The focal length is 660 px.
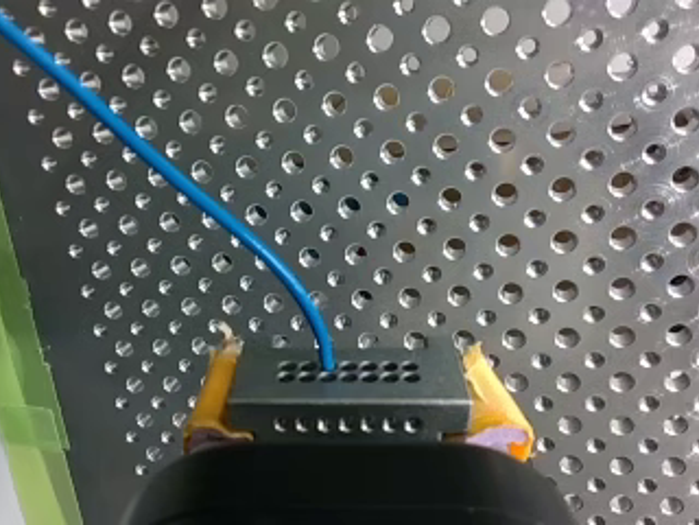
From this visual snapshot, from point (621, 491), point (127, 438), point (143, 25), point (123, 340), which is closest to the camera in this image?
point (143, 25)

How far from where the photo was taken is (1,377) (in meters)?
0.34

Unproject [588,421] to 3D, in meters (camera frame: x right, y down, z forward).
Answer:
(0.099, 0.066, 0.274)

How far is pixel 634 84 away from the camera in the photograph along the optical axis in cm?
22.6

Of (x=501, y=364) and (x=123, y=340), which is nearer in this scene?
(x=501, y=364)

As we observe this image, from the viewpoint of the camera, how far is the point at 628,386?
0.877 ft

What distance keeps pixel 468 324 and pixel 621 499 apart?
10.4cm

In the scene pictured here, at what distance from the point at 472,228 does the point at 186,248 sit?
123mm

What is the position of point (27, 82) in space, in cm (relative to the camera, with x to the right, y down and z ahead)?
(-13.4, -7.5, 27.4)

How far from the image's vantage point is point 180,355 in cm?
30.7

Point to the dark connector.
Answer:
(350, 392)

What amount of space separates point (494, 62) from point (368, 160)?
57 millimetres

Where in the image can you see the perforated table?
[577,219]

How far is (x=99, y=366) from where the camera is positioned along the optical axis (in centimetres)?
32.0

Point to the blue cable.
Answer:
[186,187]

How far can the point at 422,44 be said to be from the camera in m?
0.24

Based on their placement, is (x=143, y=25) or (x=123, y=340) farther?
(x=123, y=340)

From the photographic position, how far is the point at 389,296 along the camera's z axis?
273 millimetres

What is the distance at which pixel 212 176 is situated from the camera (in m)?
0.27

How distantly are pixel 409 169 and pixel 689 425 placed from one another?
15.2cm
